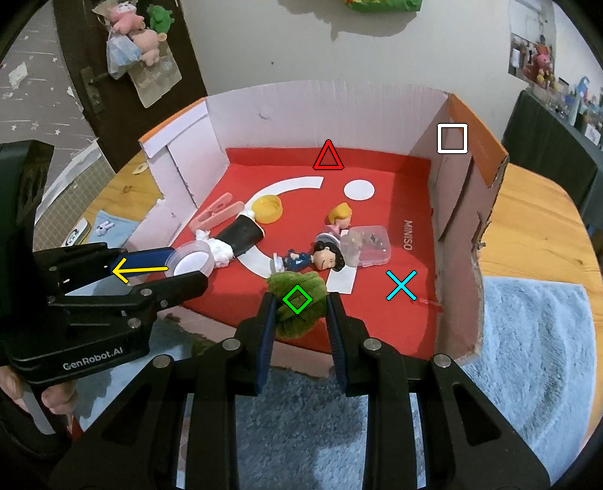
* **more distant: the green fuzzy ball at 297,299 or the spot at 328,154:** spot at 328,154
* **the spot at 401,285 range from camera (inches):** 6.3
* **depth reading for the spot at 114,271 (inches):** 5.1
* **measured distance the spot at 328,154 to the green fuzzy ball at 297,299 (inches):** 7.6
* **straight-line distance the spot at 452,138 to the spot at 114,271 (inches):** 11.7
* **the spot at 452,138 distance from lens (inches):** 6.4
